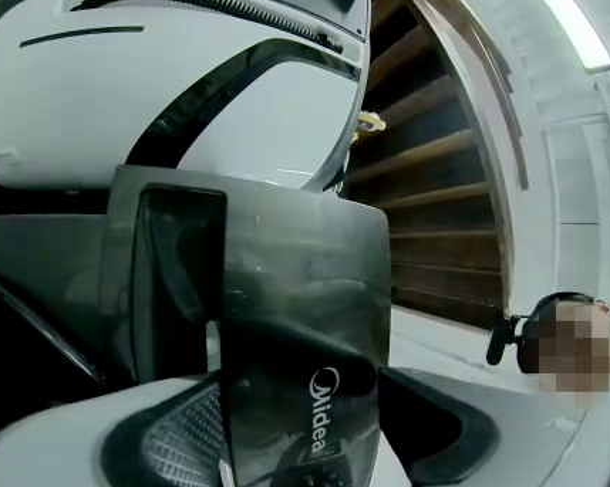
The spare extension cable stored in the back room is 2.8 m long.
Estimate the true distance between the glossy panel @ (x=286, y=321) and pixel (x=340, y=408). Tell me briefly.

Estimated: 5.6 cm.

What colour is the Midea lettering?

White

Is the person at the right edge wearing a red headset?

No, the headset is black.

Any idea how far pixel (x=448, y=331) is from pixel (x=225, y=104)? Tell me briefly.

Estimated: 183.3 cm.

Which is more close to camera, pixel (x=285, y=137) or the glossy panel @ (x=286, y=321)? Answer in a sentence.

Pretty sure it's the glossy panel @ (x=286, y=321).

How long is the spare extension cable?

2.8 m

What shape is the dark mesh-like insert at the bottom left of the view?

It's roughly triangular with rounded corners.

